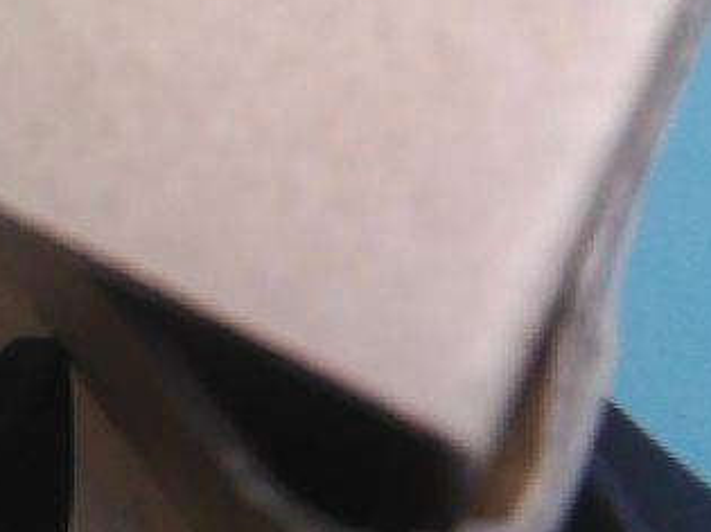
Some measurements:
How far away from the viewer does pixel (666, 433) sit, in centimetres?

approximately 24.1cm

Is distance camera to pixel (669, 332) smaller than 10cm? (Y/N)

N

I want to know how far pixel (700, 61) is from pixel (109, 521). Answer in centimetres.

approximately 16.8cm

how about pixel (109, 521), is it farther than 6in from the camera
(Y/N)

Y

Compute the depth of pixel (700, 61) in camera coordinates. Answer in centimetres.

approximately 26.6cm

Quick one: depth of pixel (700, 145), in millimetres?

approximately 260mm

